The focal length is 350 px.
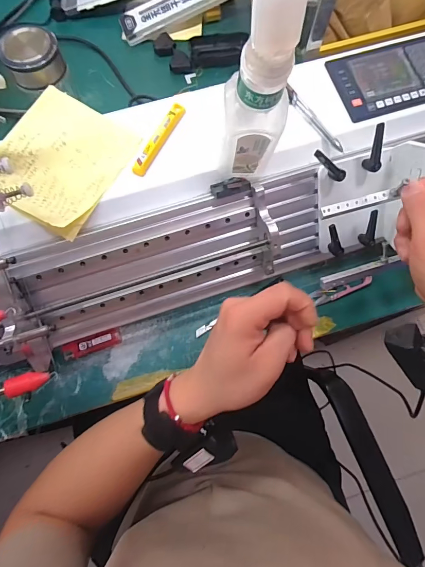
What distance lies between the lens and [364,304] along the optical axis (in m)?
0.50

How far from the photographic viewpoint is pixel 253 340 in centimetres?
29.2

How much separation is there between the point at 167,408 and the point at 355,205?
269mm

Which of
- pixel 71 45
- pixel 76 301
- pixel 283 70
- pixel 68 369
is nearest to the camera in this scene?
pixel 283 70

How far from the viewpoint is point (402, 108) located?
0.43 meters

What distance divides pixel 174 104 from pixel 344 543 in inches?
19.12

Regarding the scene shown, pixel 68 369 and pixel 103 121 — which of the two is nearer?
pixel 103 121

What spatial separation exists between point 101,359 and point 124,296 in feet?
0.35

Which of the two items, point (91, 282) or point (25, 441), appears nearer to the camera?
point (91, 282)

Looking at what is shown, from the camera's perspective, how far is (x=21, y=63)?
0.41 meters

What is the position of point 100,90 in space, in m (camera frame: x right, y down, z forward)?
(-0.200, -0.345, 0.618)

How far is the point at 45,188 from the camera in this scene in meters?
0.40

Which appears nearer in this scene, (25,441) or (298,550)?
(298,550)

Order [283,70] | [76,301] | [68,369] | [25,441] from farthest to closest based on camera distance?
[25,441]
[68,369]
[76,301]
[283,70]

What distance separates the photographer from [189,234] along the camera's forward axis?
16.20 inches

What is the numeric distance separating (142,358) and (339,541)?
29.7 centimetres

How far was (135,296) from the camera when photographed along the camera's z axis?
44.1 centimetres

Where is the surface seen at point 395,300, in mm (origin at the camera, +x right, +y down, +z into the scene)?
(262, 25, 494)

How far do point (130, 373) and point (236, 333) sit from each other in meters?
0.24

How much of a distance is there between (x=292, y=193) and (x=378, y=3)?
1.120 feet

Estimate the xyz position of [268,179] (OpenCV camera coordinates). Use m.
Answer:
(0.066, -0.123, 0.412)

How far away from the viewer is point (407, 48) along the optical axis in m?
0.45

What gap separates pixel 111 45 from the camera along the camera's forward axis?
25.31 inches
